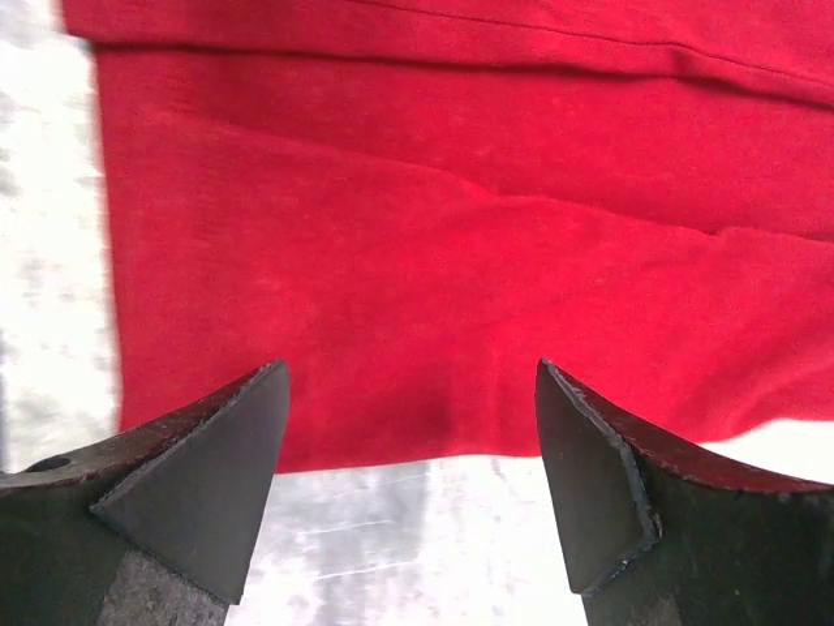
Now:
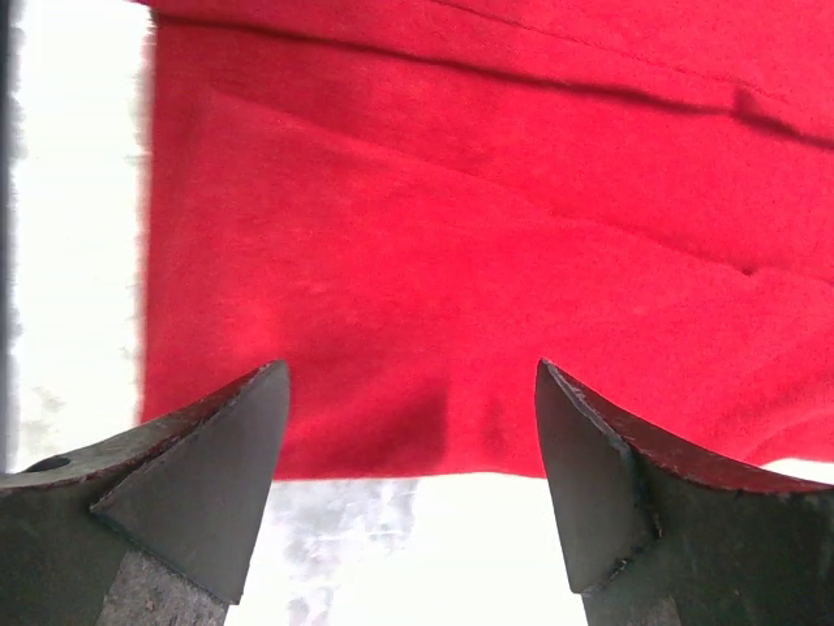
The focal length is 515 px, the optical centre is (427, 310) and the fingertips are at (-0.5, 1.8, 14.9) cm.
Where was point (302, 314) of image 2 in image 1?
[265, 313]
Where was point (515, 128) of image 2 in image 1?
[454, 114]
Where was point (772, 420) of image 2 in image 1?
[761, 379]
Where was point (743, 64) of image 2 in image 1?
[676, 26]
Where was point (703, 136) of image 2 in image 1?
[646, 101]
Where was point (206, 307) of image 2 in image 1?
[173, 312]
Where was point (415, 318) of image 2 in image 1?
[375, 308]
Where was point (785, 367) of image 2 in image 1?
[768, 322]
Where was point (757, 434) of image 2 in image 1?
[747, 395]
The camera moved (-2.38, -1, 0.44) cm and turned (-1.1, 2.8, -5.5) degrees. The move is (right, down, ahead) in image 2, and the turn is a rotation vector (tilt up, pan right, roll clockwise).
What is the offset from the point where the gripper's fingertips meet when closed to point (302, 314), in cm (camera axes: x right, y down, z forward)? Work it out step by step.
In image 1: (265, 313)
Lens distortion: small
Corrected for the turn = (265, 313) rotated by (1.1, -2.8, 5.5) degrees = (238, 286)
Disparity in x = 238 - 302 = -64 px
Pixels from centre = 238 - 427 = -189 px
Depth = (focal length · move right - pixels from centre · move ahead) / disparity = (515 · (-2.38) - (-189) · 0.44) / (-64) = (-1225.7 - (-83.16)) / (-64) = -1142.54 / (-64) = 17.9 cm
Right of the camera = (x - centre x) · depth / focal length = (302 - 427) · 17.9 / 515 = -4.3 cm
Down from the camera = (y - centre y) · depth / focal length = (314 - 310) · 17.9 / 515 = 0.1 cm
From the fingertips = (right, down, depth) - fingertips = (-4.3, 0.1, 17.9) - (-0.5, 1.8, 14.9) = (-3.8, -1.7, 3.0) cm
Between the fingers? no
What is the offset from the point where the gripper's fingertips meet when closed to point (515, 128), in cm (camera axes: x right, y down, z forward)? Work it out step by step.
In image 1: (454, 114)
Lens distortion: small
Corrected for the turn = (454, 114) rotated by (1.1, -2.8, 5.5) degrees = (448, 105)
Disparity in x = 448 - 515 = -67 px
Pixels from centre = 448 - 427 = 21 px
Depth = (focal length · move right - pixels from centre · move ahead) / disparity = (515 · (-2.38) - 21 · 0.44) / (-67) = (-1225.7 - 9.24) / (-67) = -1234.94 / (-67) = 18.4 cm
Right of the camera = (x - centre x) · depth / focal length = (515 - 427) · 18.4 / 515 = 3.1 cm
Down from the camera = (y - centre y) · depth / focal length = (128 - 310) · 18.4 / 515 = -6.5 cm
From the fingertips = (right, down, depth) - fingertips = (3.1, -6.5, 18.4) - (-0.5, 1.8, 14.9) = (3.6, -8.3, 3.5) cm
Between the fingers? no
